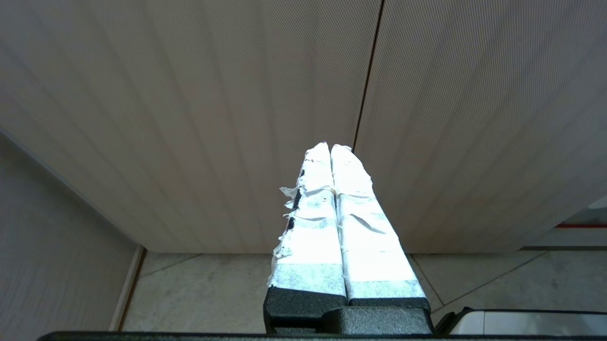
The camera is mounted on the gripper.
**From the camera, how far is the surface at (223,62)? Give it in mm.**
289mm.

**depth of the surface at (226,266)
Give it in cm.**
76.9cm.

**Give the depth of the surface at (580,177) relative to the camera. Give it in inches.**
17.9in.

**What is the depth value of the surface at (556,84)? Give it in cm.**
30.9cm.

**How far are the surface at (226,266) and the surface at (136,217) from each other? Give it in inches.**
10.8in.

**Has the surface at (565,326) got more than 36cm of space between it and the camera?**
Yep.

